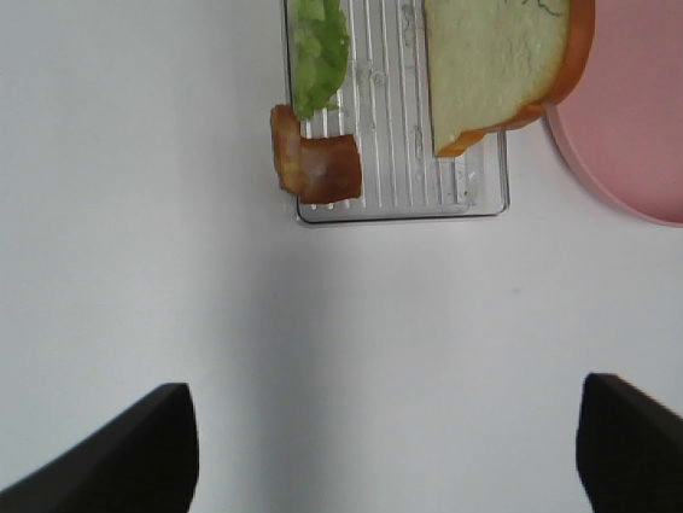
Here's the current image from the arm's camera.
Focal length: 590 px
Prompt: If a tool sits on the left side of the slice at (505, 57) in the camera's view and pushes it sideways, will the slice at (505, 57) move away from the gripper?
Response: Yes

Prompt: Where would the orange-brown crust at (581, 24) land, top or bottom, once the image is given a quarter-turn clockwise?
Response: Bottom

Prompt: To push the slice at (505, 57) toward the gripper, which side of it should your hand go on, right or left, as seen from the camera?
Response: Right

Prompt: Suppose the planner flips the frame vertically. Which side, right or left, holds the plate at (664, 129)?
Response: Right

